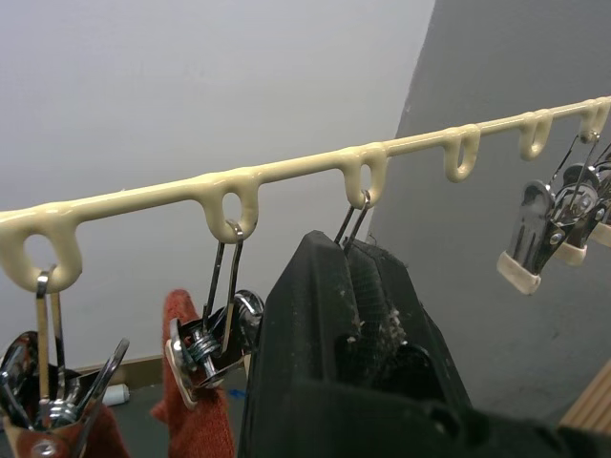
Input: If I drew a straight line from point (113, 213) to point (339, 272), how long would it be? [m]
Output: 0.067 m
Input: What's the z-distance of point (234, 238) from the camera? [m]
Output: 0.115 m
Input: From the camera's point of view, which is nearer: point (339, 272) or point (113, 213)?
Output: point (339, 272)
Input: Guess how far point (220, 65) is from the lens. [m]
Output: 0.641 m
Input: Distance of point (56, 104) from the lens? [m]
Output: 0.581 m
